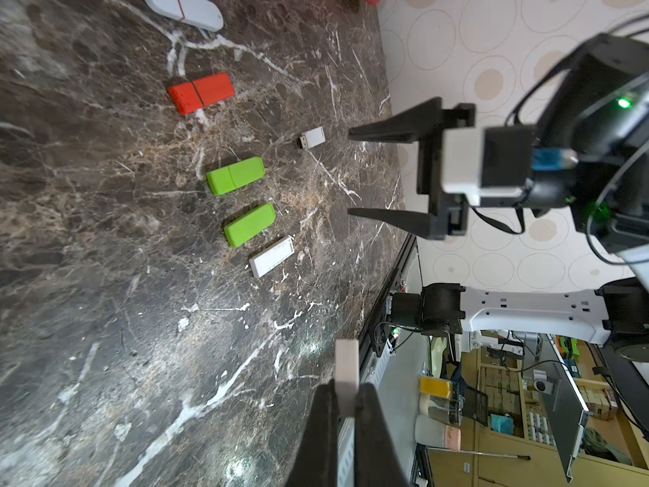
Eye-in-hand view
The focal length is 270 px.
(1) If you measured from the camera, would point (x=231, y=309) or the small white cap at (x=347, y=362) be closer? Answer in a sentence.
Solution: Point (x=231, y=309) and the small white cap at (x=347, y=362) differ in depth, and the closer of them is the small white cap at (x=347, y=362).
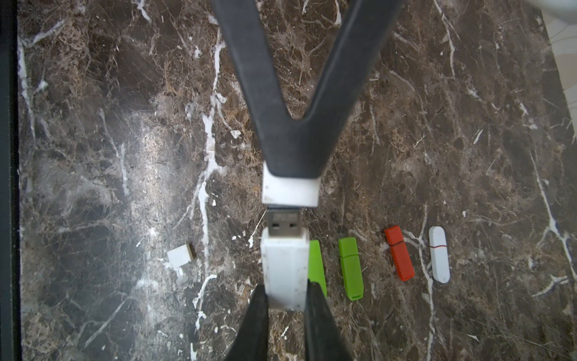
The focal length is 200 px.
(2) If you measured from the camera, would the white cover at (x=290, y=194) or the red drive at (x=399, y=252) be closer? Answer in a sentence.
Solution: The white cover at (x=290, y=194) and the red drive at (x=399, y=252) differ in depth, and the closer of them is the white cover.
